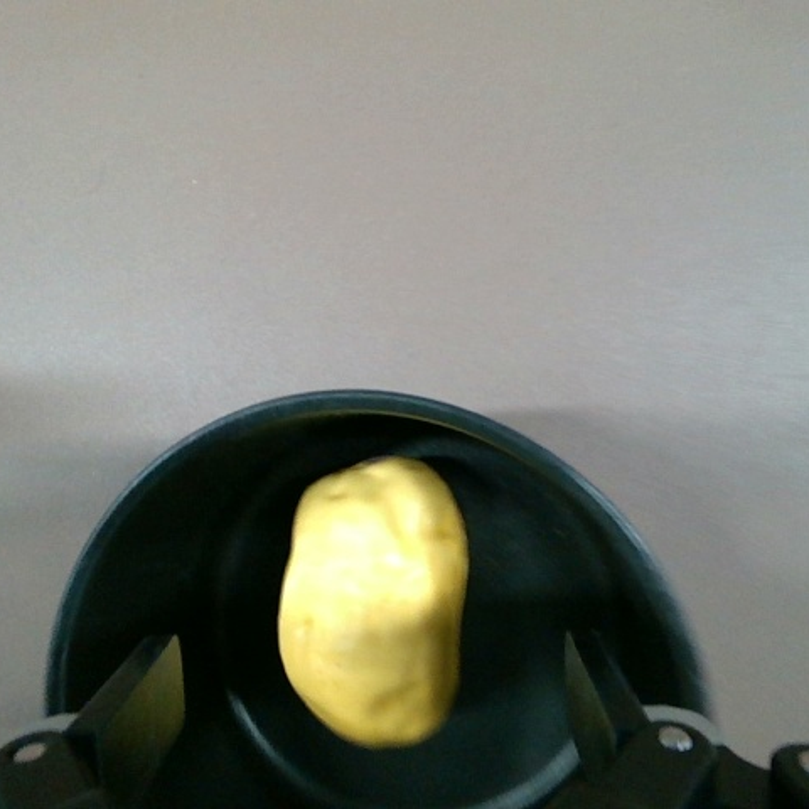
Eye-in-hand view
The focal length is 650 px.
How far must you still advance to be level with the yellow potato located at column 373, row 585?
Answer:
Around 13 mm
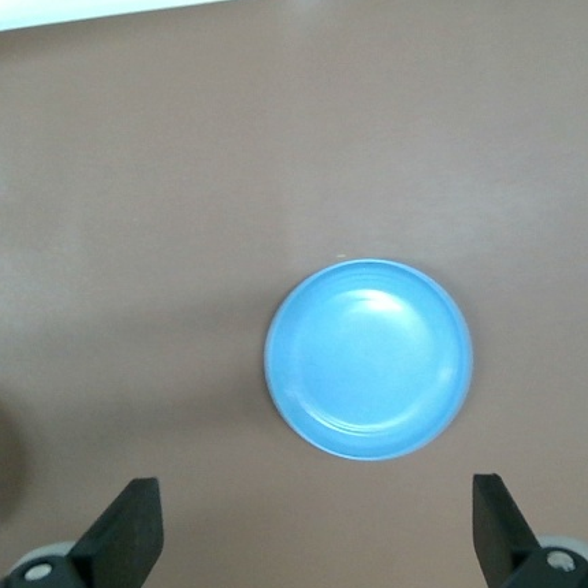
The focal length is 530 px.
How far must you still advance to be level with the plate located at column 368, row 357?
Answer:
Around 363 mm
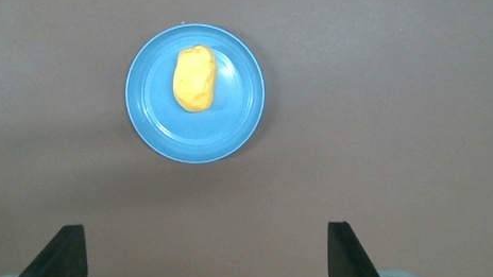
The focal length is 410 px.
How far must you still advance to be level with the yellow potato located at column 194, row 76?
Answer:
Around 397 mm
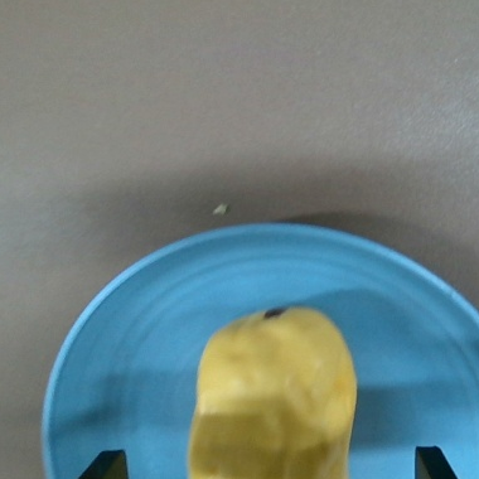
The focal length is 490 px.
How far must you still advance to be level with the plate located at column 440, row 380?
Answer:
Around 31 mm
